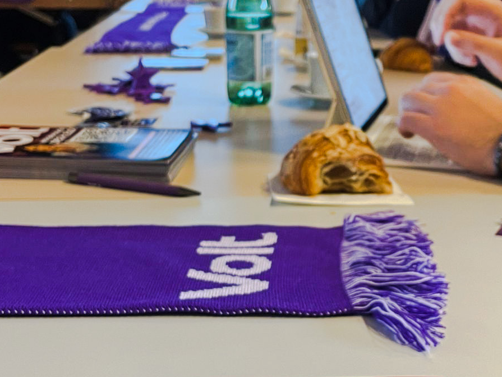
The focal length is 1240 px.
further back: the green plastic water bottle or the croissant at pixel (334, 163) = The green plastic water bottle.
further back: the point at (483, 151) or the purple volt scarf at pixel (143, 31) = The purple volt scarf at pixel (143, 31).
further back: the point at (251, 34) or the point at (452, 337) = The point at (251, 34).
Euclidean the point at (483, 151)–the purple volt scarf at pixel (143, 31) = 126.8 centimeters.
